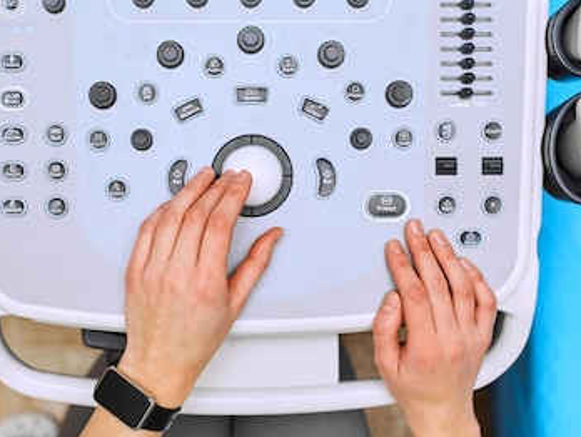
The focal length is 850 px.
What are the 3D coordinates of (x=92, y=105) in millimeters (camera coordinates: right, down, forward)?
(-175, -100, 772)

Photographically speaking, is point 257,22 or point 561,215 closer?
point 257,22

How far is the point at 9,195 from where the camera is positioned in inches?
30.7

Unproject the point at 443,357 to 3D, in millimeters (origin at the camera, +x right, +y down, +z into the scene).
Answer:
(135, 123, 734)

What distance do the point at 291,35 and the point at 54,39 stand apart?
0.69 ft

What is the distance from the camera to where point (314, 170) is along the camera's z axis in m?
0.77

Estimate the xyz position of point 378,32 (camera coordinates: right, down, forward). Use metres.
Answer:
(0.08, -0.17, 0.76)

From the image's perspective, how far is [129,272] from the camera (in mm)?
737

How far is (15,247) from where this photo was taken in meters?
0.78

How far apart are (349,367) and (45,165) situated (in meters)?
0.45

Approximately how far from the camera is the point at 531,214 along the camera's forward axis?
766mm

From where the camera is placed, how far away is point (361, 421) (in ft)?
3.18

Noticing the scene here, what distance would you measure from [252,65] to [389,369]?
0.30 metres

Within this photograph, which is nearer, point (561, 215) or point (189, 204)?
point (189, 204)

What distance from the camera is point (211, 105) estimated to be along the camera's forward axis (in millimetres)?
766

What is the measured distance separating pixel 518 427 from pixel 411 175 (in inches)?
15.4

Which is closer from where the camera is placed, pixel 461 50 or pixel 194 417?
pixel 461 50

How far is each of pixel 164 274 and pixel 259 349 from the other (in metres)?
0.14

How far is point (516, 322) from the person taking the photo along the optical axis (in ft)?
2.59

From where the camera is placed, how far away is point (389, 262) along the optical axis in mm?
756

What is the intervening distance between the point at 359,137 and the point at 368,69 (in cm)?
6
